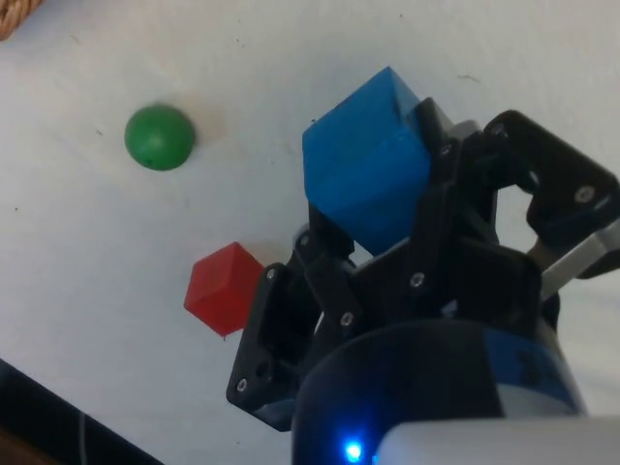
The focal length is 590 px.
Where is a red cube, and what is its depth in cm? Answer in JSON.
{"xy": [224, 287], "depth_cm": 46.1}
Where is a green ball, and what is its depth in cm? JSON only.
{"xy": [160, 136], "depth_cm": 38.0}
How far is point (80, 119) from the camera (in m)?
0.41
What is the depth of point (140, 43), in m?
0.38
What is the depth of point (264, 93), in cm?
39.7
